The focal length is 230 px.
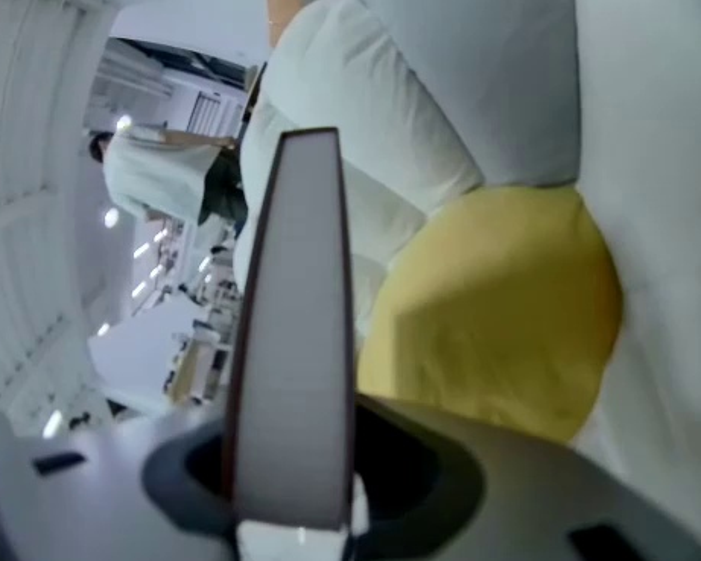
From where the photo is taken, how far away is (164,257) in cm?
559.4

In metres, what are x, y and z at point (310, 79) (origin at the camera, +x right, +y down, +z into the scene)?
(-0.042, -0.269, 0.246)

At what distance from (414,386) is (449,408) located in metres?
0.052

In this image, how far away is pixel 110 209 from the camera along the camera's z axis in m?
3.696

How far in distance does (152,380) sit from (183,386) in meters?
3.041

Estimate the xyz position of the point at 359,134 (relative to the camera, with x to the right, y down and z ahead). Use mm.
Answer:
(17, -195, 280)

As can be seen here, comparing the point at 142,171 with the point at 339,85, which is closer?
the point at 339,85

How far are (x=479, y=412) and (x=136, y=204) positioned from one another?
4.805 ft

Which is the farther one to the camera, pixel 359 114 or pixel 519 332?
pixel 359 114

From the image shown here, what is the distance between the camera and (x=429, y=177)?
0.969 feet

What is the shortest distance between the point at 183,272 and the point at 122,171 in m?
6.175

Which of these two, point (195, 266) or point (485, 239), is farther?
point (195, 266)

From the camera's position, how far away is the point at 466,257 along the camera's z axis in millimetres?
258

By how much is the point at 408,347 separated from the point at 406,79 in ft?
1.040

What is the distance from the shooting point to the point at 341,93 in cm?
24.2

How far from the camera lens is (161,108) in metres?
4.396

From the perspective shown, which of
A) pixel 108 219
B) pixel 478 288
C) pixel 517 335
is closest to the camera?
pixel 517 335

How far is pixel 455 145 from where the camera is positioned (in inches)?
10.02

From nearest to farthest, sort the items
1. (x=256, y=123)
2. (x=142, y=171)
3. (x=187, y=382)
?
(x=256, y=123) < (x=142, y=171) < (x=187, y=382)

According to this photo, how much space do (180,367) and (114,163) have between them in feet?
4.711

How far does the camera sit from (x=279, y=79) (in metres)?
0.275

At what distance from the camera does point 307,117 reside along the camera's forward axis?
0.966 feet

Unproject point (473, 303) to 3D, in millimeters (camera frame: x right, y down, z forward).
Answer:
(128, 23, 229)
